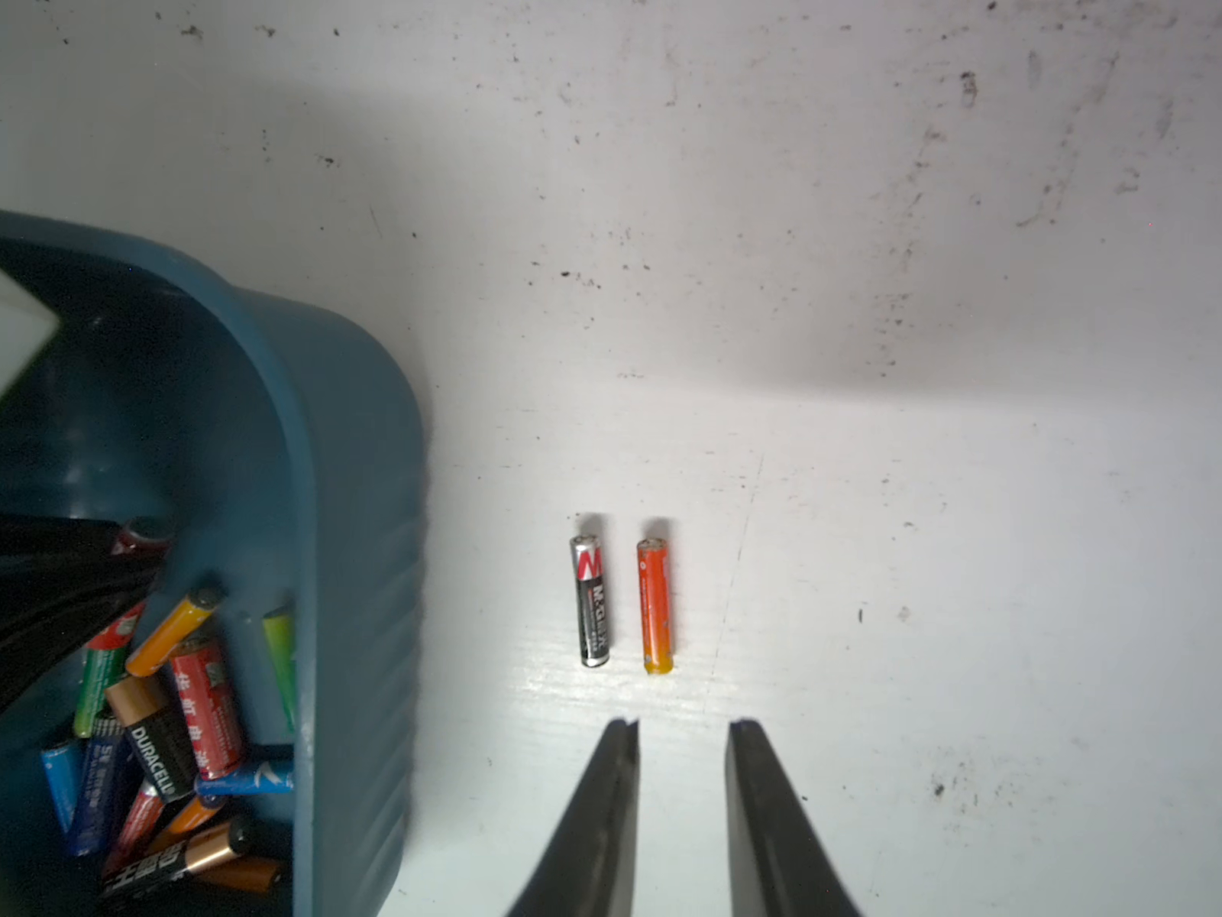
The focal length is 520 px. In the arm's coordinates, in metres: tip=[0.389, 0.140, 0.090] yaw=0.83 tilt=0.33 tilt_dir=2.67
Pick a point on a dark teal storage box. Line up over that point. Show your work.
Dark teal storage box: pixel (211, 406)
Where the gripper would land: (692, 576)
Offset right in the picture ≈ -0.172 m
Offset up in the picture ≈ 0.052 m
Picture right, in the arm's axes = (cos(yaw), sin(yaw)) = (cos(0.83), sin(0.83)) = (0.675, 0.738)
Picture up, in the arm's axes = (-sin(yaw), cos(yaw)) = (-0.738, 0.675)
Move = offset right × picture right + offset up × picture up = -0.172 × (0.675, 0.738) + 0.052 × (-0.738, 0.675) = (-0.154, -0.092) m
Target = tip + move = (0.389, 0.140) + (-0.154, -0.092) = (0.235, 0.048) m
Distance to move = √((-0.154)² + (-0.092)²) = 0.179 m
Lined up before moving (within 0.02 m)? 0.179 ≥ 0.02, so no
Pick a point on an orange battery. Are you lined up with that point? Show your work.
Orange battery: pixel (649, 549)
Where the gripper would land: (692, 576)
Offset right in the picture ≈ -0.014 m
Offset up in the picture ≈ 0.011 m
Picture right, in the arm's axes = (cos(yaw), sin(yaw)) = (cos(0.83), sin(0.83)) = (0.675, 0.738)
Picture up, in the arm's axes = (-sin(yaw), cos(yaw)) = (-0.738, 0.675)
Move = offset right × picture right + offset up × picture up = -0.014 × (0.675, 0.738) + 0.011 × (-0.738, 0.675) = (-0.018, -0.003) m
Target = tip + move = (0.389, 0.140) + (-0.018, -0.003) = (0.371, 0.137) m
Distance to move = √((-0.018)² + (-0.003)²) = 0.018 m
Lined up (within 0.02 m)? 0.018 < 0.02, so yes
